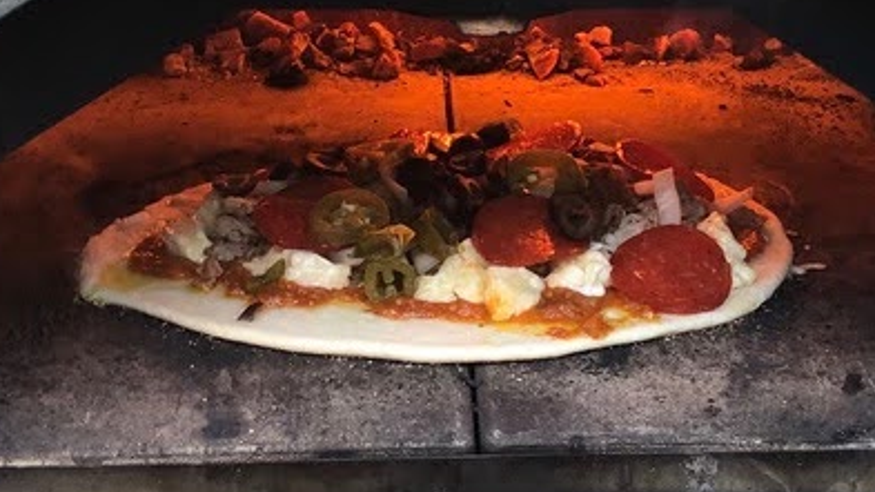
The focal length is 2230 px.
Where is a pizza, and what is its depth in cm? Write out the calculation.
Location: (448, 248)
Endpoints: (79, 268), (784, 239)
Size in the image = sqrt((784 - 79)**2 + (268 - 239)**2) = 706 px
Physical size ~ 28.0 cm
Depth = focal length * physical size / size in the image = 2230 * 28.0 / 706 = 88.4 cm
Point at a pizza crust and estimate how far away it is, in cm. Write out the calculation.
Location: (359, 317)
Endpoints: (79, 290), (762, 303)
Size in the image = sqrt((762 - 79)**2 + (303 - 290)**2) = 683 px
Physical size ~ 26.3 cm
Depth = focal length * physical size / size in the image = 2230 * 26.3 / 683 = 85.9 cm
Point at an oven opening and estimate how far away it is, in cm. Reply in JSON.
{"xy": [470, 441], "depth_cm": 78.9}
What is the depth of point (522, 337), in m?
0.847
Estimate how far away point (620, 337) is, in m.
0.851
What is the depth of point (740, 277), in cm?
87.8
